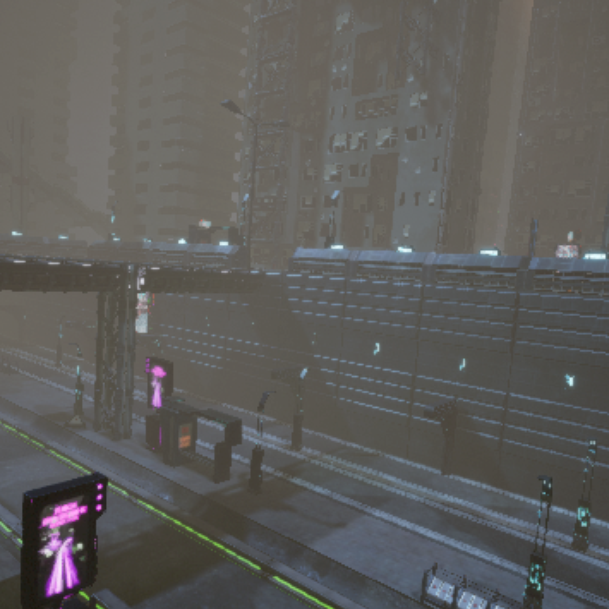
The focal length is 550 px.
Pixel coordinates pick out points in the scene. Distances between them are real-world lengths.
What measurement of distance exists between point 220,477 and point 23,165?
60.9 m

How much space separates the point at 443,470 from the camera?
116 feet

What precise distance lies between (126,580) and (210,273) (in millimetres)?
22861

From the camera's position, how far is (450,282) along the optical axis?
36433 mm

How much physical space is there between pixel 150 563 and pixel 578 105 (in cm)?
6809

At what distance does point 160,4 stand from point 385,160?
139ft

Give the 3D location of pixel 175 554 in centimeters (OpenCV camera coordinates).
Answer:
(-604, 1169, 2461)

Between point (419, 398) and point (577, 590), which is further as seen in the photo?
point (419, 398)

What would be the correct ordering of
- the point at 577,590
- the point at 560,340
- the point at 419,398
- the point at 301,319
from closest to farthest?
the point at 577,590
the point at 560,340
the point at 419,398
the point at 301,319

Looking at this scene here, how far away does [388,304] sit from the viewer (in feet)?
127

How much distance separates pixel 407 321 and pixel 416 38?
30.2 m

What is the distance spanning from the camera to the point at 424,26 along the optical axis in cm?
5249

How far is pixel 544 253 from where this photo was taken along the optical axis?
230 feet

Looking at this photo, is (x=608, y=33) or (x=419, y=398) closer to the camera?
(x=419, y=398)

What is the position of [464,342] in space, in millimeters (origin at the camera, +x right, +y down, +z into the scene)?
(9842, 2483, 35420)

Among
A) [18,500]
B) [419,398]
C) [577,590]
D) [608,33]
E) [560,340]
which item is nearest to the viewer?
[577,590]

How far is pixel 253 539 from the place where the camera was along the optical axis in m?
26.0

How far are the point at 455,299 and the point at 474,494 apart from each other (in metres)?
11.9

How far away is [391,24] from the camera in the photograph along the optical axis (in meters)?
56.3

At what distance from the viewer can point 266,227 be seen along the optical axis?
60970mm

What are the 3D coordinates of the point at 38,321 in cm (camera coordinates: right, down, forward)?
(-3533, 241, 6970)

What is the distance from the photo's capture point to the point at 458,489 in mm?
33355

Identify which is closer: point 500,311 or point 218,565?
point 218,565
